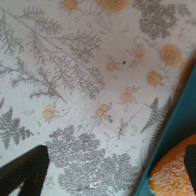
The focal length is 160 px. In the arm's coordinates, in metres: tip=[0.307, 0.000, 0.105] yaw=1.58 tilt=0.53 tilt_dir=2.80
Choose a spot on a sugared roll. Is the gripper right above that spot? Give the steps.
Sugared roll: pixel (168, 179)
Going straight down, the gripper lands at: (100, 127)
Gap right in the picture ≈ 0.069 m
Gap up in the picture ≈ -0.052 m
Picture right, in the arm's axes = (cos(yaw), sin(yaw)) = (cos(1.58), sin(1.58)) = (-0.009, 1.000)
Picture up, in the arm's axes = (-sin(yaw), cos(yaw)) = (-1.000, -0.009)
Move = gap right × picture right + gap up × picture up = 0.069 × (-0.009, 1.000) + (-0.052) × (-1.000, -0.009) = (0.051, 0.069) m
New position = tip + move = (0.307, 0.000) + (0.051, 0.069) = (0.358, 0.069) m
Length of the move = √(0.051² + 0.069²) = 0.086 m
Lined up (within 0.02 m)? 0.086 ≥ 0.02, so no
